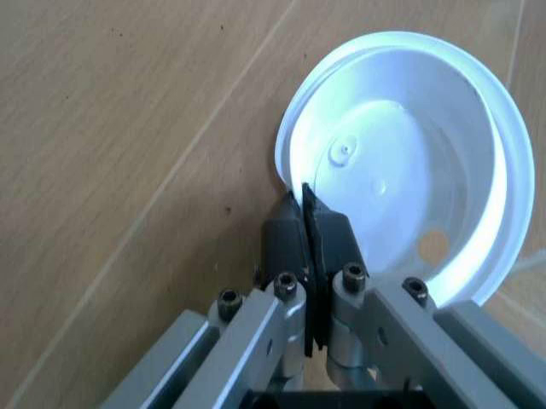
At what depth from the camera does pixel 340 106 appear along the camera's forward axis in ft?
0.493

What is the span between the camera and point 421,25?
18.1 cm

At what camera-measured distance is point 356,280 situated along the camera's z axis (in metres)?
0.089

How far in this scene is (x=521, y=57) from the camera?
0.586ft

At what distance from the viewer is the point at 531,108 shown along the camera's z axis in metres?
0.166

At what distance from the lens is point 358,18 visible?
0.178 meters

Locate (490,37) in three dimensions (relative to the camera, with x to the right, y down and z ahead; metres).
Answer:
(0.145, -0.084, 0.182)

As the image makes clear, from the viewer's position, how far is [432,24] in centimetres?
18.1

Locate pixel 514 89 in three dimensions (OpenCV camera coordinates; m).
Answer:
(0.150, -0.054, 0.169)

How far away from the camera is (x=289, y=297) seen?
0.086 metres

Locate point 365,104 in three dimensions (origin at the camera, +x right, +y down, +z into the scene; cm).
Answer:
(5.1, -4.2, 15.1)

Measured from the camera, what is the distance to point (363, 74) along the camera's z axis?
0.473 ft
